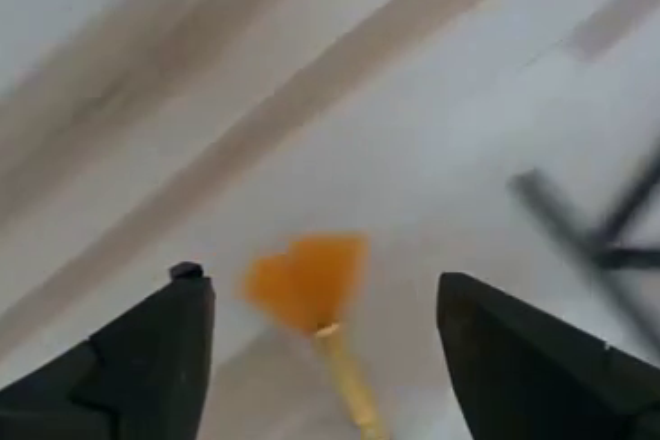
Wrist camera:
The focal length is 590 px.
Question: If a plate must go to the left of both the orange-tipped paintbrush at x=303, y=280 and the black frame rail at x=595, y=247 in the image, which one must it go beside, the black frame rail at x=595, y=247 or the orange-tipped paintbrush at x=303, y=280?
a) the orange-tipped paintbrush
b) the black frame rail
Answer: a)

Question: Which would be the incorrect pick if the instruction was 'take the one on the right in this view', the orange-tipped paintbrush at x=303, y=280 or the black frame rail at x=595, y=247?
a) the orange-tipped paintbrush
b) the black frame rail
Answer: a)

